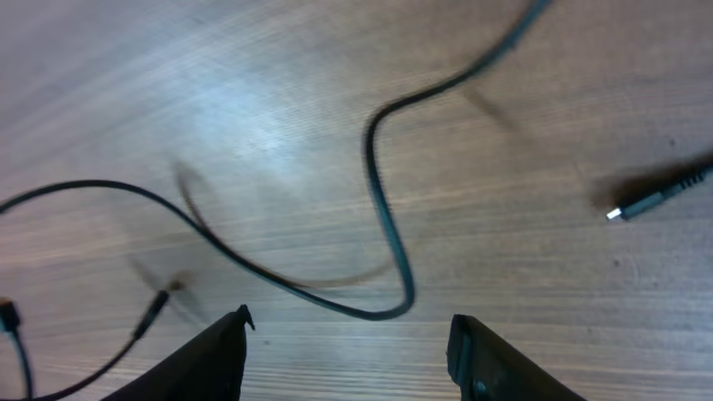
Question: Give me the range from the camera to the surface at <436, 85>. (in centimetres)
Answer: 21.2 centimetres

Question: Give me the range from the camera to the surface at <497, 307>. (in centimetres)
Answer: 23.7 centimetres

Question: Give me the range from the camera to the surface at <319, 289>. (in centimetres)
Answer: 28.0 centimetres

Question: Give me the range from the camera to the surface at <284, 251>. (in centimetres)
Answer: 28.0 centimetres

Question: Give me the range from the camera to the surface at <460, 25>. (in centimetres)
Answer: 19.9 centimetres

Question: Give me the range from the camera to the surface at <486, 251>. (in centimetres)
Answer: 22.9 centimetres

